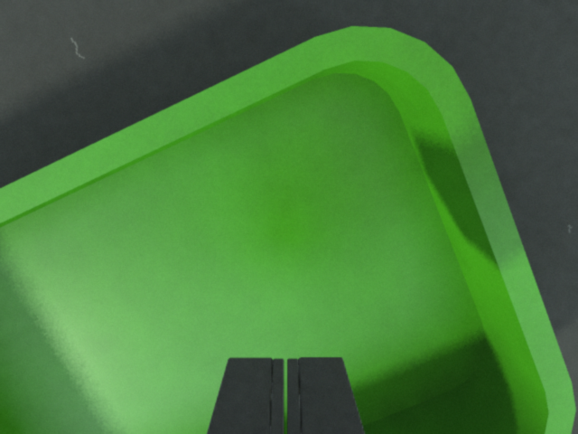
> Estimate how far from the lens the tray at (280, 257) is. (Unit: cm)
about 14.8 cm
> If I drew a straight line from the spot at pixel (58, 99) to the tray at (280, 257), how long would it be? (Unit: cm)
about 8.1 cm
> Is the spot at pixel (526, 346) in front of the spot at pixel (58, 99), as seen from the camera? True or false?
true
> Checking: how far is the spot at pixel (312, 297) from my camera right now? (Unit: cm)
about 15.1 cm
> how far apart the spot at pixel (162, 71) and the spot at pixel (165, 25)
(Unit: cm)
about 1.3 cm
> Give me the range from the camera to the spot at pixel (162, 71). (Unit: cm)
about 13.8 cm
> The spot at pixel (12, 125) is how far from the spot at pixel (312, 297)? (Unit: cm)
about 10.5 cm
